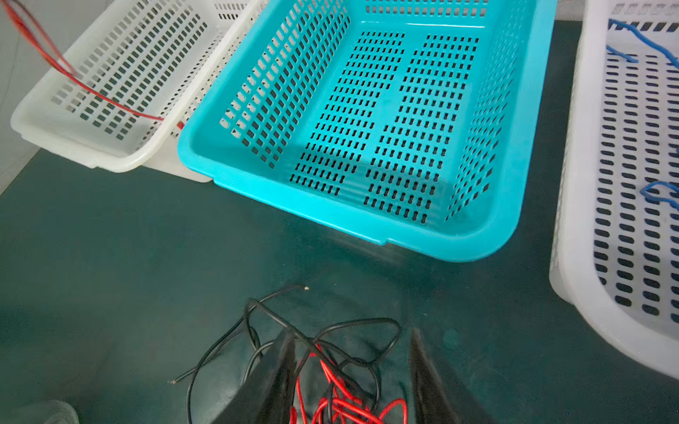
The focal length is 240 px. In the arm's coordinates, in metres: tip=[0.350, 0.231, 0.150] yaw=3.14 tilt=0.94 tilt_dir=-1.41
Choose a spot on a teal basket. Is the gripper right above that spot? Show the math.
Teal basket: pixel (366, 227)
Going straight down, the gripper lands at: (382, 334)
Error right in the picture ≈ 0.005 m (measured in the arm's xy plane; from this camera angle, the point appears left of the landing spot)
Error up in the picture ≈ 0.055 m
Picture right, in the arm's axes = (cos(yaw), sin(yaw)) = (cos(3.14), sin(3.14)) = (-1.000, 0.002)
Picture up, in the arm's axes = (-sin(yaw), cos(yaw)) = (-0.002, -1.000)
Move = error right · picture right + error up · picture up = 0.005 · (-1.000, 0.002) + 0.055 · (-0.002, -1.000) = (-0.005, -0.055) m
Goal = tip + move = (0.350, 0.231) + (-0.005, -0.055) = (0.345, 0.176) m
Distance to move = √((-0.005)² + (-0.055)²) = 0.055 m
Lined up (within 0.02 m)? 0.055 ≥ 0.02, so no
